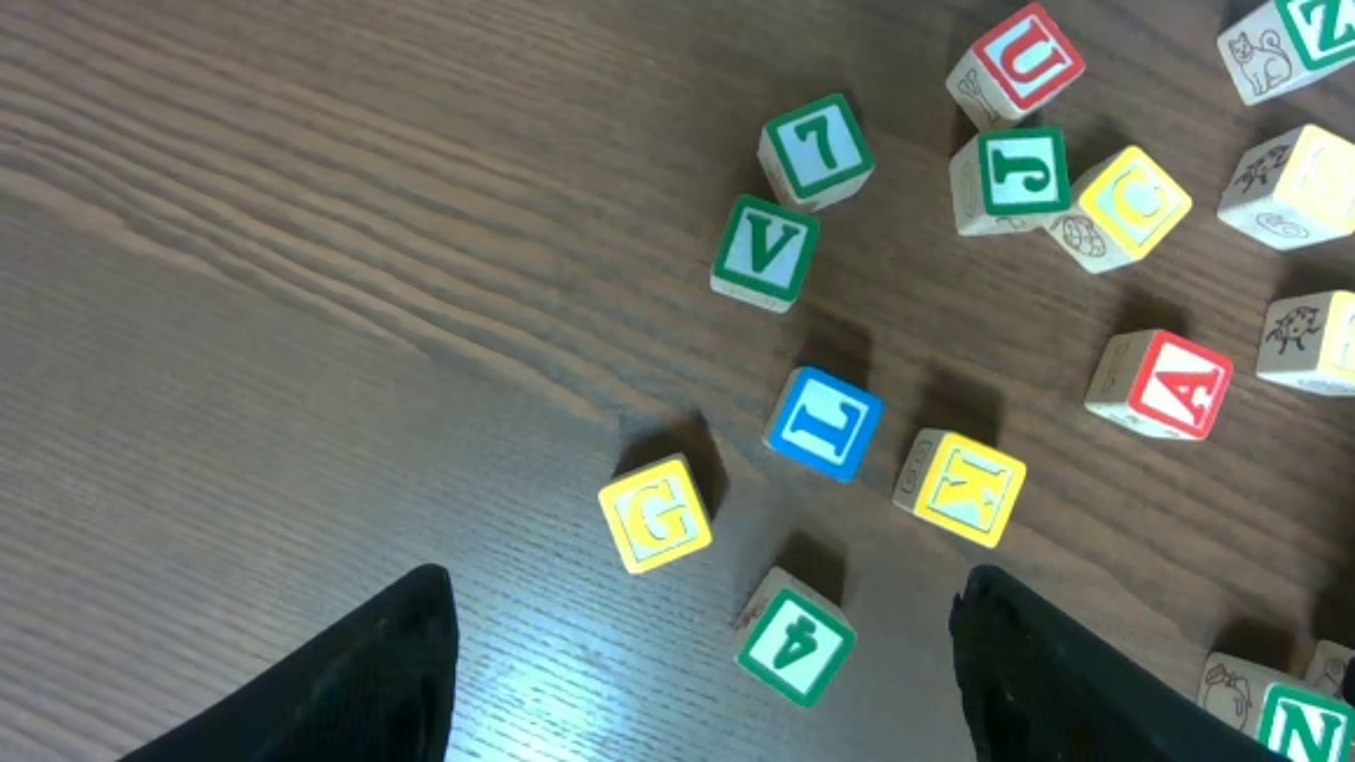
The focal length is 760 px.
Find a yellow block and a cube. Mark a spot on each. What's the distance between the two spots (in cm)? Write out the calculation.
Yellow block: pixel (650, 501), depth: about 24.9 cm
Cube: pixel (1017, 68), depth: about 26.1 cm
Offset across the image: about 19.3 cm
Depth offset = 26.1 - 24.9 = 1.2 cm
Distance = sqrt(offset across the image^2 + depth offset^2) = sqrt(19.3^2 + 1.2^2) = 19.3 cm
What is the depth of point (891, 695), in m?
0.273
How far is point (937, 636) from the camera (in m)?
0.275
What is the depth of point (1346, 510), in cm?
27.8
